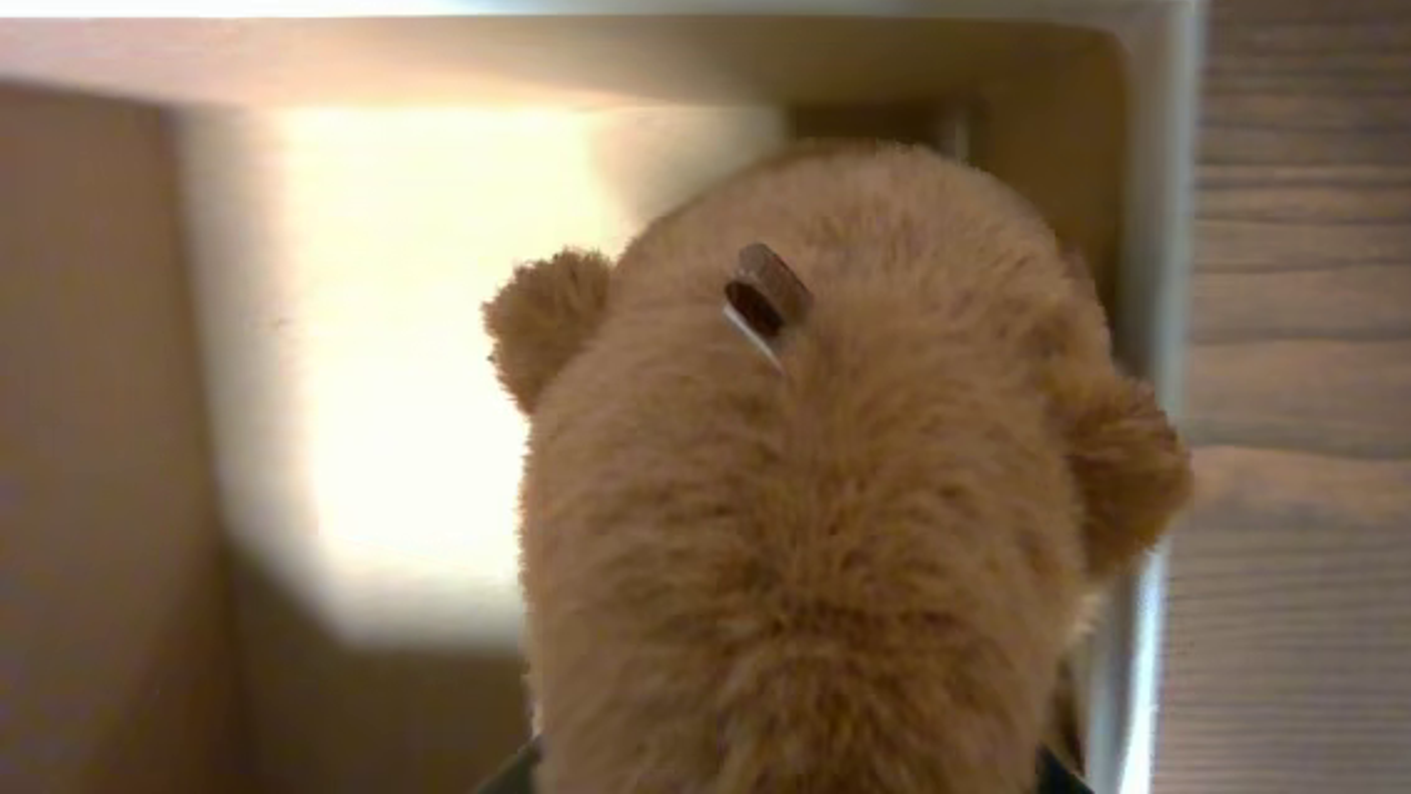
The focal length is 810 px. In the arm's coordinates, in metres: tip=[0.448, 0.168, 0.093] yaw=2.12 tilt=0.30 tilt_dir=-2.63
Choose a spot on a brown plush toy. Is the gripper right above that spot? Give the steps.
Brown plush toy: pixel (854, 466)
Spot straight below the gripper: (784, 432)
Offset right in the picture: about 0.006 m
Offset up in the picture: about 0.025 m (as if seen from straight overhead; perspective puts the point's pixel below the landing spot)
Picture right, in the arm's axes = (cos(yaw), sin(yaw)) = (cos(2.12), sin(2.12)) = (-0.522, 0.853)
Picture up, in the arm's axes = (-sin(yaw), cos(yaw)) = (-0.853, -0.522)
Move = offset right * picture right + offset up * picture up = 0.006 * (-0.522, 0.853) + 0.025 * (-0.853, -0.522) = (-0.024, -0.008) m
Target = tip + move = (0.448, 0.168) + (-0.024, -0.008) = (0.424, 0.160) m
Distance to move = sqrt((-0.024)^2 + (-0.008)^2) = 0.025 m
Lined up (within 0.02 m)? 0.025 >= 0.02, so no
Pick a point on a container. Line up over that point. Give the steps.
Container: pixel (312, 135)
Spot straight below the gripper: (784, 432)
Offset right in the picture: about -0.108 m
Offset up in the picture: about 0.070 m
Picture right, in the arm's axes = (cos(yaw), sin(yaw)) = (cos(2.12), sin(2.12)) = (-0.522, 0.853)
Picture up, in the arm's axes = (-sin(yaw), cos(yaw)) = (-0.853, -0.522)
Move = offset right * picture right + offset up * picture up = -0.108 * (-0.522, 0.853) + 0.070 * (-0.853, -0.522) = (-0.003, -0.129) m
Target = tip + move = (0.448, 0.168) + (-0.003, -0.129) = (0.445, 0.039) m
Distance to move = sqrt((-0.003)^2 + (-0.129)^2) = 0.129 m
Lined up before the move (within 0.02 m)? 0.129 >= 0.02, so no
